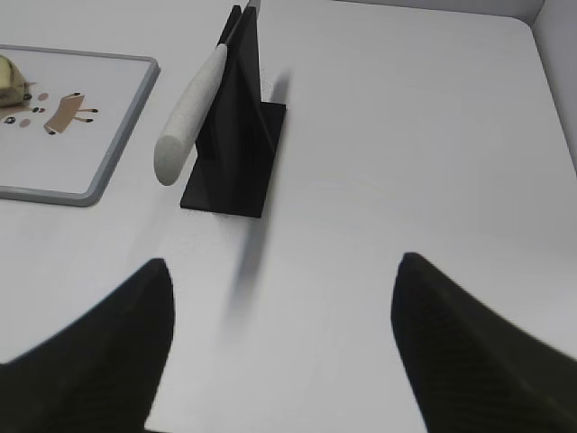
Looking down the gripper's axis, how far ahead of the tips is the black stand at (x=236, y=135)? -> About 28.8 cm.
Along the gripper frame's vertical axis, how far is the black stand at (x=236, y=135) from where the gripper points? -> 3.9 cm down.
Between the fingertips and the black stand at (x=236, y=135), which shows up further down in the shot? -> The fingertips.
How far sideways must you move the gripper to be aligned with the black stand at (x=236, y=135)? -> 3.9 cm left.
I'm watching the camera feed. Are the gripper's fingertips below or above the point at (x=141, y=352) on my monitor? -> Above.
